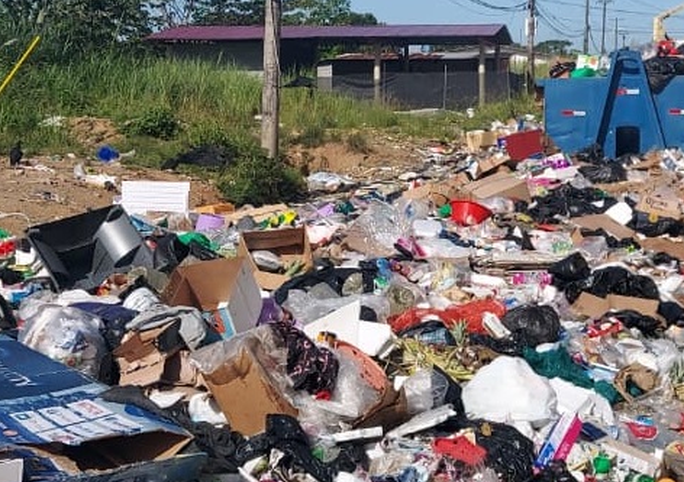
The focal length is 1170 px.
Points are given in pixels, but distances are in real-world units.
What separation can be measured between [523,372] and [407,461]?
96cm

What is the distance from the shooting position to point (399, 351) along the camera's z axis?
611 centimetres

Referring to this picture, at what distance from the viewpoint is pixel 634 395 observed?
6.11 meters

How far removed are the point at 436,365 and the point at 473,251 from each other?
2959 mm

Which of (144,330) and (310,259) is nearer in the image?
(144,330)

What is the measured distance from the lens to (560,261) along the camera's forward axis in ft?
26.7

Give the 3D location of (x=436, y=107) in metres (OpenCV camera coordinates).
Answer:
(2.88, -4.04, 35.27)

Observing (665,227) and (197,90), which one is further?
(197,90)

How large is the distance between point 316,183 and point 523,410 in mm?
10706

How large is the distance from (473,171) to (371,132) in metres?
9.47

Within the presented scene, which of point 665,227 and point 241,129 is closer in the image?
point 665,227

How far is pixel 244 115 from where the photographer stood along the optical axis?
71.8 ft

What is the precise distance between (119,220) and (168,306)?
67.3 inches

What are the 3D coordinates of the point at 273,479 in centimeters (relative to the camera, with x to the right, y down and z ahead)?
(-26, 92, 464)

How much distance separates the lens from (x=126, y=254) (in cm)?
779

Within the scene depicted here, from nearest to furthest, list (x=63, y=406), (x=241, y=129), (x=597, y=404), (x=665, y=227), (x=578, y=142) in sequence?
1. (x=63, y=406)
2. (x=597, y=404)
3. (x=665, y=227)
4. (x=578, y=142)
5. (x=241, y=129)

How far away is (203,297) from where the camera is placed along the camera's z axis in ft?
22.0

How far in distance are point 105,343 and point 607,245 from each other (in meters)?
5.04

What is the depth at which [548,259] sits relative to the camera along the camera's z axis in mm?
8333

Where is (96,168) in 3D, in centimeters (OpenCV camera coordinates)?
(-327, -98, 1585)

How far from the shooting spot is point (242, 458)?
186 inches

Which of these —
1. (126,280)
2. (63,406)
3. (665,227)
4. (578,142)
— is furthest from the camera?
(578,142)

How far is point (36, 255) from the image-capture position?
7.83 metres
